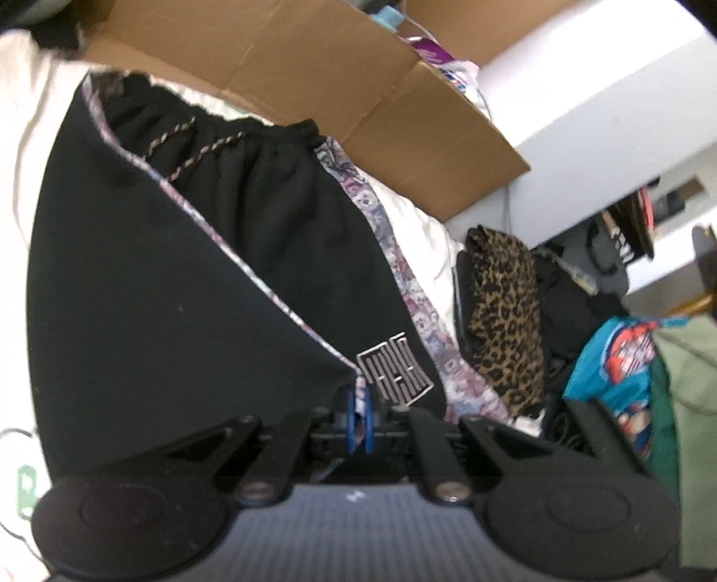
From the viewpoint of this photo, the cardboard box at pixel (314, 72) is 37.1 centimetres away.
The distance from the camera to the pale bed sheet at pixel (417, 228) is 44.6 centimetres.
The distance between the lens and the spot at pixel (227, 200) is 26.2 centimetres.
